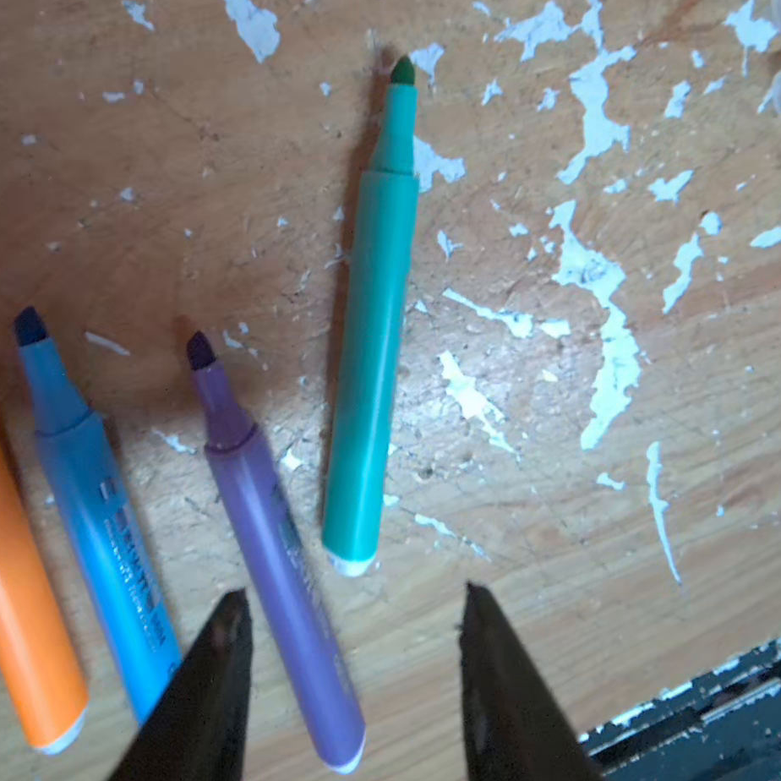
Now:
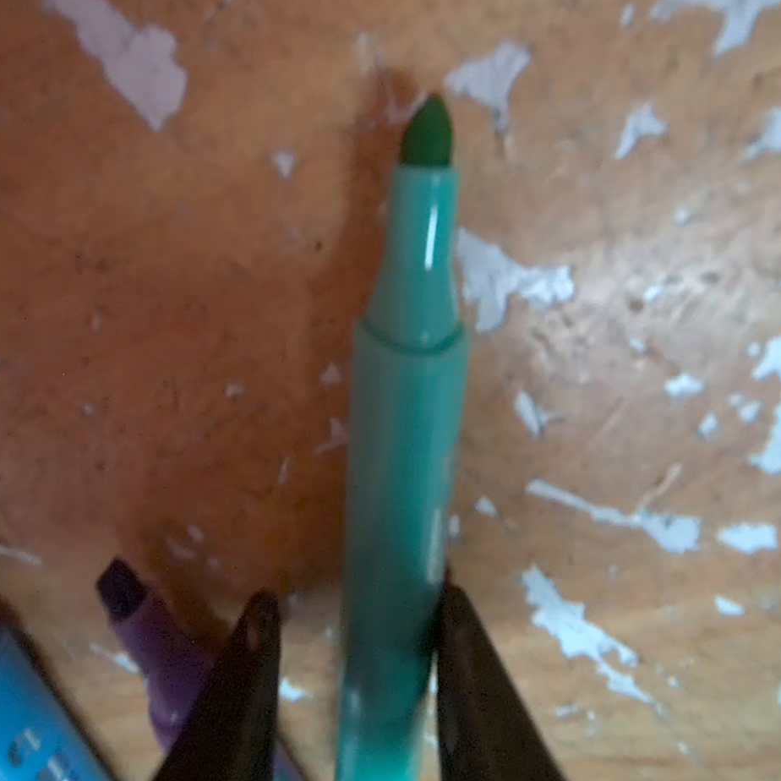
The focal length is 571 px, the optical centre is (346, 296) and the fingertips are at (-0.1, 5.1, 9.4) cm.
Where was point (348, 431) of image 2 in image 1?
[349, 246]
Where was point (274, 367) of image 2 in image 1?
[308, 208]
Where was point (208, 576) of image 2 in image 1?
[247, 362]
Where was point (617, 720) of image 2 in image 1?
[496, 469]
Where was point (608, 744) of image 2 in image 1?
[491, 491]
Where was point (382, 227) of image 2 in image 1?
[377, 121]
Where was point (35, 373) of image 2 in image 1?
[157, 205]
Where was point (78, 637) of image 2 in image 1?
[142, 424]
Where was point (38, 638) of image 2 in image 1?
[114, 422]
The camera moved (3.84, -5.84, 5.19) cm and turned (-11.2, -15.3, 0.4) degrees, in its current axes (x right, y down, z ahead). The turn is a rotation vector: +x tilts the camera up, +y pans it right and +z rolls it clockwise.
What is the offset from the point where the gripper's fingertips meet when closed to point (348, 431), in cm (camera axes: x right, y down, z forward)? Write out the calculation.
Match in image 1: (349, 246)
Lens distortion: small
With the camera's turn undone = (349, 246) rotated by (11.2, 15.3, -0.4) degrees = (508, 124)
Parallax in y = 124 - 431 = -307 px
Pixels from centre = 124 - 296 = -172 px
Depth = (focal length * move down - pixels from centre * move ahead) / parallax = (571 * (-5.84) - (-172) * 5.19) / (-307) = (-3334.64 - (-892.68)) / (-307) = -2441.96 / (-307) = 8.0 cm
Right of the camera = (x - centre x) * depth / focal length = (348 - 346) * 8.0 / 571 = 0.0 cm
Down from the camera = (y - centre y) * depth / focal length = (431 - 296) * 8.0 / 571 = 1.9 cm
Offset = (right, down, depth) - fingertips = (0.0, 1.9, 8.0) - (-0.1, 5.1, 9.4) = (0.1, -3.2, -1.4) cm
Between the fingers? no
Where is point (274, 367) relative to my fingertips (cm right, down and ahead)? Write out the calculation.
Match in image 1: (308, 208)
Lens distortion: small
With the camera's turn undone = (308, 208) rotated by (11.2, 15.3, -0.4) degrees = (464, 85)
Parallax in y = 85 - 367 = -282 px
Pixels from centre = 85 - 296 = -211 px
Depth = (focal length * move down - pixels from centre * move ahead) / parallax = (571 * (-5.84) - (-211) * 5.19) / (-282) = (-3334.64 - (-1095.09)) / (-282) = -2239.55 / (-282) = 7.9 cm
Right of the camera = (x - centre x) * depth / focal length = (274 - 346) * 7.9 / 571 = -1.0 cm
Down from the camera = (y - centre y) * depth / focal length = (367 - 296) * 7.9 / 571 = 1.0 cm
Offset = (right, down, depth) - fingertips = (-1.0, 1.0, 7.9) - (-0.1, 5.1, 9.4) = (-0.9, -4.1, -1.5) cm
Between the fingers? no
